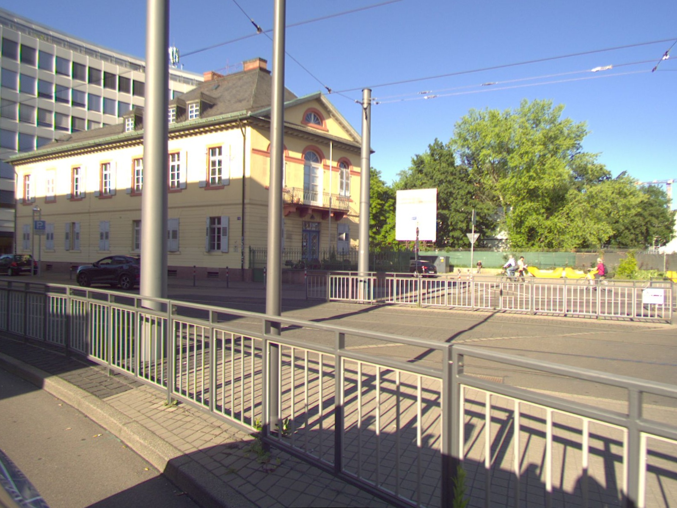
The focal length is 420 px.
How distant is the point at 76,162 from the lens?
31568 millimetres

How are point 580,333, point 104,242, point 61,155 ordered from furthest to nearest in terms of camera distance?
1. point 61,155
2. point 104,242
3. point 580,333

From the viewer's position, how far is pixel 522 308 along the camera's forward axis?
13134 millimetres

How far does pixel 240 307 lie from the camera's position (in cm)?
1274

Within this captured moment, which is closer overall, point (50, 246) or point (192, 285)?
point (192, 285)

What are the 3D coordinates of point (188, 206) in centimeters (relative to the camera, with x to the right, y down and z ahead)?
(-913, -280, 2565)

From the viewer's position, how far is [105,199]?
29.8 m

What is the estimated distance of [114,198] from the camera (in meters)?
29.3

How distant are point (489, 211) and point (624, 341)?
165ft

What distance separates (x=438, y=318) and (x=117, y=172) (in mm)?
26770

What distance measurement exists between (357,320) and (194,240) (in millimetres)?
18134

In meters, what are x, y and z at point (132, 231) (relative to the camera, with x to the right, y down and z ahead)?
(-13.92, -1.46, 28.35)

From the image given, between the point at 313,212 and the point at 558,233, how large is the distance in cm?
3988

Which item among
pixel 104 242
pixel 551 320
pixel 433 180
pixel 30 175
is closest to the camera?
pixel 551 320

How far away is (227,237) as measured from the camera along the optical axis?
79.1 ft

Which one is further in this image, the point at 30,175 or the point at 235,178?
the point at 30,175

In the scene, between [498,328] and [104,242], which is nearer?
[498,328]

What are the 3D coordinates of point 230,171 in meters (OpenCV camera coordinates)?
(-6.20, -4.61, 24.19)

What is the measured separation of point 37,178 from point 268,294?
27479mm

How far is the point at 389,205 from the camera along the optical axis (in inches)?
2875

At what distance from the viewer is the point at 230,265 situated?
24092 mm

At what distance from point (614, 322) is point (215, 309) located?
10171mm

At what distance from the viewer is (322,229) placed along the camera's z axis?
1079 inches
